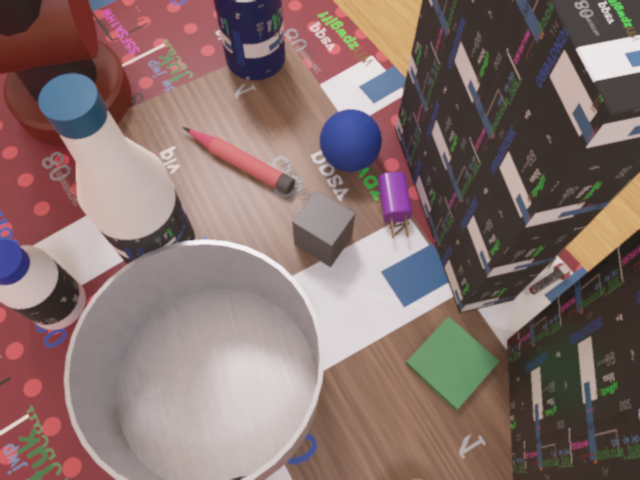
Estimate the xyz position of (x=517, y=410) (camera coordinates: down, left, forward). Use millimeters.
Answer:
(130, -151, 448)

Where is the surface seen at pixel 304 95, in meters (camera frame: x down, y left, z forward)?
(-0.145, 0.016, 0.589)

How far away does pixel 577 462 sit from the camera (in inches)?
13.23

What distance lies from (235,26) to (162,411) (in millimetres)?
335

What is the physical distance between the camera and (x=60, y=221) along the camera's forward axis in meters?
0.533

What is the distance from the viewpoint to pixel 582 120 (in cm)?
26.1

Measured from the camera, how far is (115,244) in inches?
16.27

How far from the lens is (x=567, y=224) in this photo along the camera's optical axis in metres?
0.353

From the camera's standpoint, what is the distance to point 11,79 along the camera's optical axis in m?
0.552

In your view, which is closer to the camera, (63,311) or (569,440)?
(569,440)

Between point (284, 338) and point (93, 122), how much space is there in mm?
244

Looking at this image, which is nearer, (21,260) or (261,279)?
(21,260)

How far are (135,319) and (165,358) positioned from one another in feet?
0.132

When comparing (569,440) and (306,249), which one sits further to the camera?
(306,249)

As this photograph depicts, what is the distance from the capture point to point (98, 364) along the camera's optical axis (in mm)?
431

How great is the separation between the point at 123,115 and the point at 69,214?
11.1 centimetres

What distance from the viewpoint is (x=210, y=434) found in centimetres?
45.4
